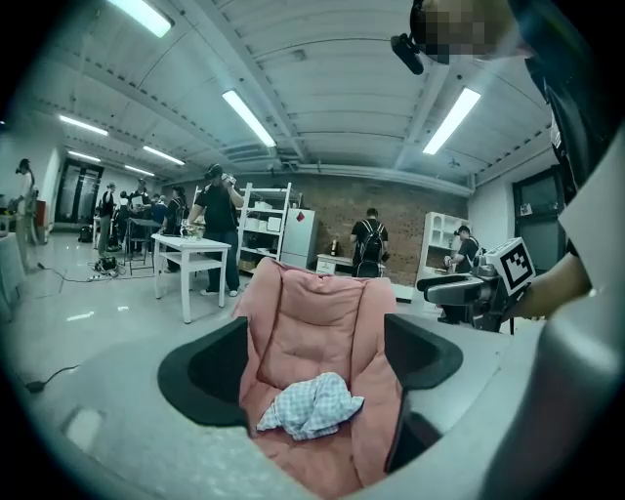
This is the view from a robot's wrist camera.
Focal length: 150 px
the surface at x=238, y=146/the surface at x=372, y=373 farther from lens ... The surface at x=238, y=146.
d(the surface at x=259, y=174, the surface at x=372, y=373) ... 4.18 meters.
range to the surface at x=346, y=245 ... 3.03 meters.
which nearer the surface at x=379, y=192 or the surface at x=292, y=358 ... The surface at x=292, y=358.
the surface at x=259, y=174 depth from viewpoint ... 3.49 meters.
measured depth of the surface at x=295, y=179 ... 3.28 meters.
